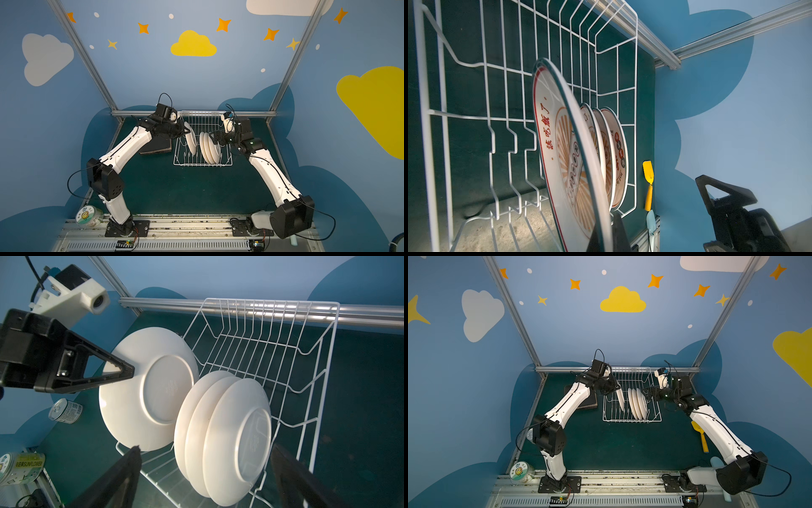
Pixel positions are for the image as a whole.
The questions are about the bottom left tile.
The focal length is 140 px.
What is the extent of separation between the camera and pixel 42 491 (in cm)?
44.4

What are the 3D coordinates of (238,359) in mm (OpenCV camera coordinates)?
(107, -30, 428)

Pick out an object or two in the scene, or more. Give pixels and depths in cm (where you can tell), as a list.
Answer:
- tin can (65,411): 50.4 cm
- round cream plate (140,391): 19.9 cm
- sunflower-label tub (19,465)

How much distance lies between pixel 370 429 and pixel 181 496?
40.3 centimetres

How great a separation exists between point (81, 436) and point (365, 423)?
30.98 inches

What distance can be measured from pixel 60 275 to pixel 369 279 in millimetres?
533

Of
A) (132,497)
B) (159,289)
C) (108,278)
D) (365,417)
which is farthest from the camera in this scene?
(108,278)

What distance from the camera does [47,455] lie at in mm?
505

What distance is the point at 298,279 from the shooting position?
350 mm

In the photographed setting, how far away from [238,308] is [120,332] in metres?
0.644

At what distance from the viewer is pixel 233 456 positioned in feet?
0.653

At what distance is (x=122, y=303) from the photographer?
72.4 cm

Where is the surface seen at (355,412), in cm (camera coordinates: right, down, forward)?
(31.4, 8.2, 29.3)

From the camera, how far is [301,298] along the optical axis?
0.380 m

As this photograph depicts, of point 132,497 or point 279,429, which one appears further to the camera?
point 279,429

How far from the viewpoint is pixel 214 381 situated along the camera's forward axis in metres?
0.243

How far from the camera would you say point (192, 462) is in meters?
0.196

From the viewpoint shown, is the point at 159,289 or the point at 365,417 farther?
the point at 159,289
